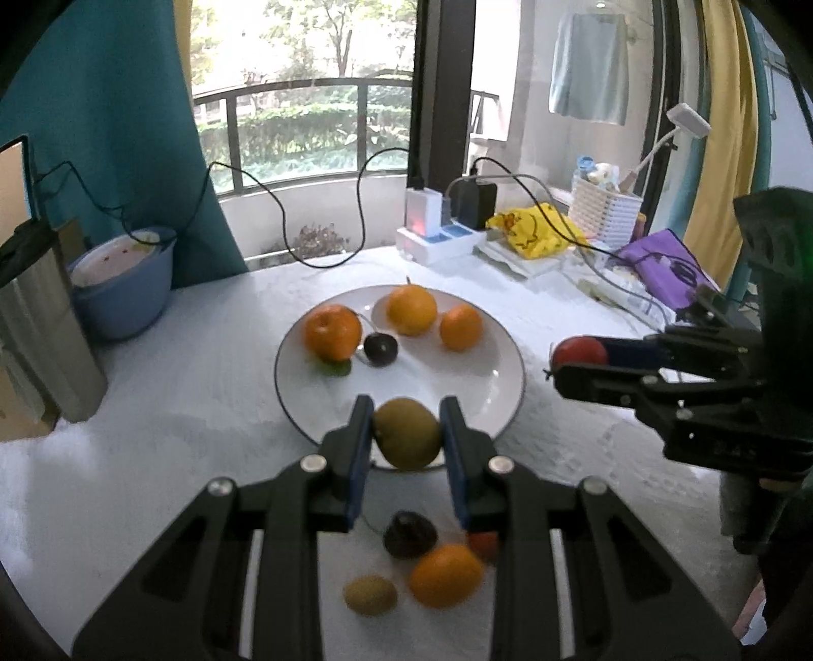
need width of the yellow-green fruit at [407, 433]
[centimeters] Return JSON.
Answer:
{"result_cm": 2.3}
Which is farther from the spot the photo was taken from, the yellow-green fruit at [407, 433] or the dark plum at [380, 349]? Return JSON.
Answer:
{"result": "dark plum"}
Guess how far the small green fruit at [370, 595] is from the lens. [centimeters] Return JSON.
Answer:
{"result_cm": 10.3}
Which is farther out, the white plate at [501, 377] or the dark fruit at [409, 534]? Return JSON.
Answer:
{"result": "white plate"}
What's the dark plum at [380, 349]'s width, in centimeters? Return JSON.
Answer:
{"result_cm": 2.6}
